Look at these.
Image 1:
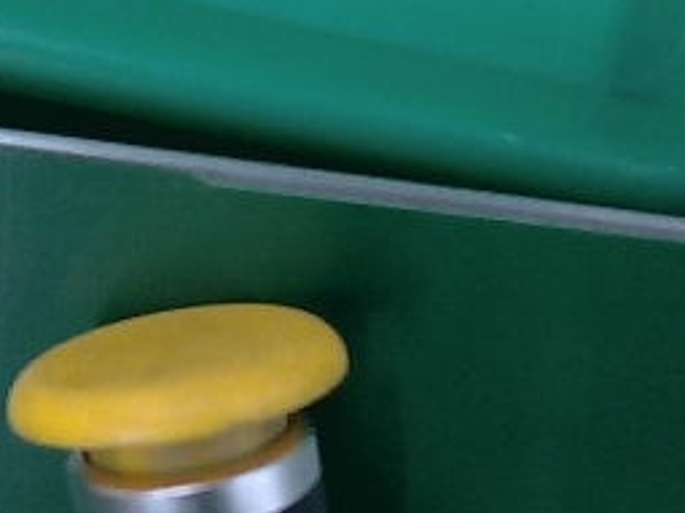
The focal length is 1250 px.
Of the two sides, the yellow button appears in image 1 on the left.
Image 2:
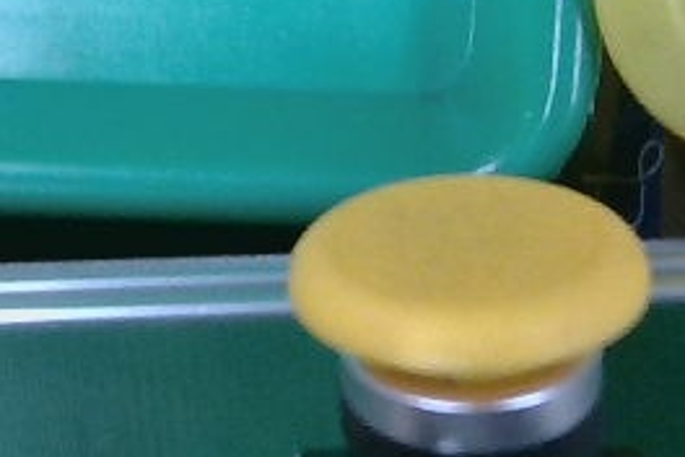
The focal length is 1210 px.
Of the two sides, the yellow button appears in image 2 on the right.
